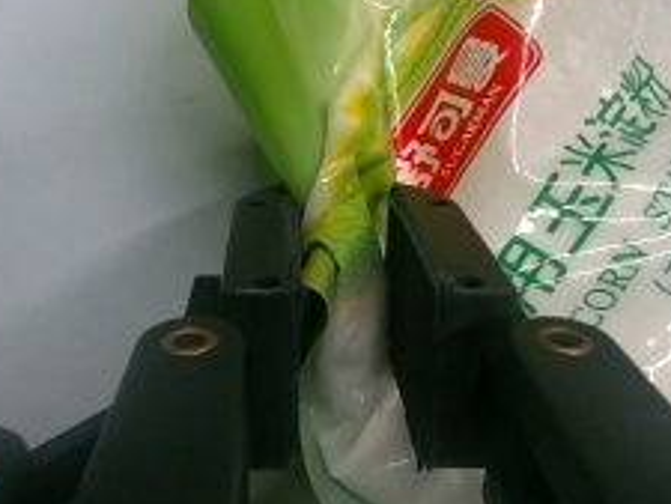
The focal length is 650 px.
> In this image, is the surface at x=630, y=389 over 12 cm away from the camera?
No.
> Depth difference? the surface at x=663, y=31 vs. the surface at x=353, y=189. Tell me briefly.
Close to 2.9 cm.
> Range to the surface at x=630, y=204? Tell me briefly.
It's roughly 10.6 cm from the lens.
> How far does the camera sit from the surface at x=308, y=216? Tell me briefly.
Somewhere near 9.3 cm.
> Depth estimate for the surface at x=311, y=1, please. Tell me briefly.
Depth: 9.9 cm.
